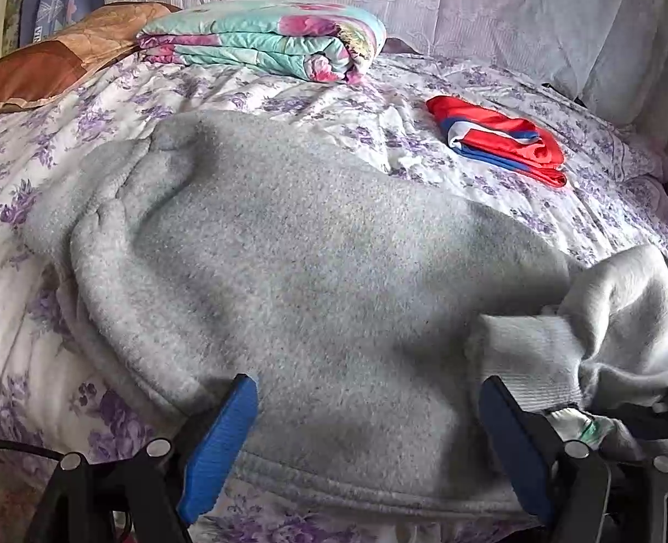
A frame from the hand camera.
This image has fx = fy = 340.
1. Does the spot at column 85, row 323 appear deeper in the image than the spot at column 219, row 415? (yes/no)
Yes.
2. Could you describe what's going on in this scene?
A gripper with two blue-padded fingers is positioned over fabric items on a bed with a white and purple floral sheet. A grey garment lies spread out in front of it, partly bunched up on the right. Farther back are a folded teal and pink floral cover, a folded red, blue and white cloth, and something brown and orange at the left.
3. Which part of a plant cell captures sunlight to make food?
The chloroplast
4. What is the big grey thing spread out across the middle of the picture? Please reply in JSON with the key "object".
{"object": "grey fleece garment"}
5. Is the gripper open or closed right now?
Open, with the fingers apart
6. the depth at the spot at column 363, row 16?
The estimated depth of the spot at column 363, row 16 from the camera is 61.7 centimeters.
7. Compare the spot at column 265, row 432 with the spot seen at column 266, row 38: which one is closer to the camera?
Weighing the spot at column 265, row 432 against the spot seen at column 266, row 38 for camera distance, the nearer is the spot at column 265, row 432.
